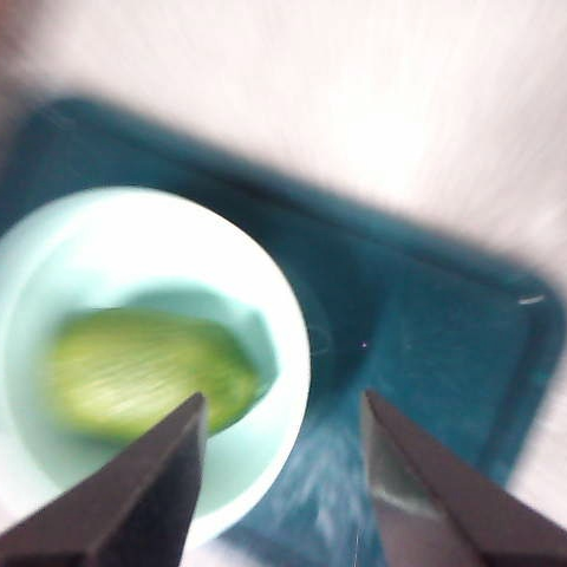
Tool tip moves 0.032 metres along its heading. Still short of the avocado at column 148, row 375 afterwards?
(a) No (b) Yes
b
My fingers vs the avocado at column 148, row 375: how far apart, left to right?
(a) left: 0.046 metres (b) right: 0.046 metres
a
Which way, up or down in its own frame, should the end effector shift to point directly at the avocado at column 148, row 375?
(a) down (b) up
a
